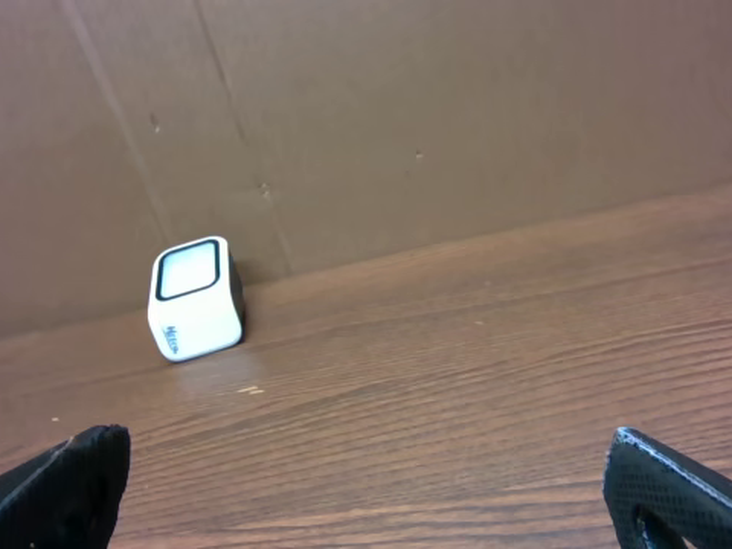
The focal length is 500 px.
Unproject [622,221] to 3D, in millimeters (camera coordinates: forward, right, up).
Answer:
(562, 293, 60)

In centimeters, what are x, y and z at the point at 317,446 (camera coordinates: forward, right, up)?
(36.6, -3.6, -12.7)

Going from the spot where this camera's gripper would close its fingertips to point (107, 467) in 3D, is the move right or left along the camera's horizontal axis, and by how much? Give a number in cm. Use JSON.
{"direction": "left", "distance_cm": 4.6}

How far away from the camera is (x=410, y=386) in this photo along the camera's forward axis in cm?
40.0

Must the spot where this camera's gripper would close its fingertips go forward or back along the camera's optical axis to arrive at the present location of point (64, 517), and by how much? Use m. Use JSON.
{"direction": "back", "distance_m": 0.018}

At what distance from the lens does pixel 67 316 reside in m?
0.71

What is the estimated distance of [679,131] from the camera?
22.20 inches

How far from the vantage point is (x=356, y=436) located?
36.4cm

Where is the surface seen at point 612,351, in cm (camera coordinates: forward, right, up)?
(37.8, 18.8, -5.9)

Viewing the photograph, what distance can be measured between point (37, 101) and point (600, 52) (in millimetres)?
649

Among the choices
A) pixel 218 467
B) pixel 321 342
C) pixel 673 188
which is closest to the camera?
pixel 218 467

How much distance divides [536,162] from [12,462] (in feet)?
2.04

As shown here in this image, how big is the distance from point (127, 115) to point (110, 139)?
0.04 m

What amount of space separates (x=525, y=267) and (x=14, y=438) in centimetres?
54.2

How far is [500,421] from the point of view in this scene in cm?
34.3

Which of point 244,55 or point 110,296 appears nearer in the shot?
point 244,55

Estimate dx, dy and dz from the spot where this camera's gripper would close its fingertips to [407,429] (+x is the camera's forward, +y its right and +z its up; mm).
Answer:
(264, 31, -78)

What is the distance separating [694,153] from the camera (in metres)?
0.57

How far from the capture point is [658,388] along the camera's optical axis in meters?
0.33

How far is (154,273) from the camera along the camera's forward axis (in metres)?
0.56

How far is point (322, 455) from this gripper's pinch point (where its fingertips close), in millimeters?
280

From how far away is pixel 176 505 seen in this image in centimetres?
34.8

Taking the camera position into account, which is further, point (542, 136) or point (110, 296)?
point (110, 296)

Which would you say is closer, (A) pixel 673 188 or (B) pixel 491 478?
(B) pixel 491 478

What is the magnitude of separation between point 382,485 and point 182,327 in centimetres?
29.2

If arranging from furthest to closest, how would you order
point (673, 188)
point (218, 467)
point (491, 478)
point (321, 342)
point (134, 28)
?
1. point (673, 188)
2. point (134, 28)
3. point (321, 342)
4. point (218, 467)
5. point (491, 478)

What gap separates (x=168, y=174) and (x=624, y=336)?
0.53 meters
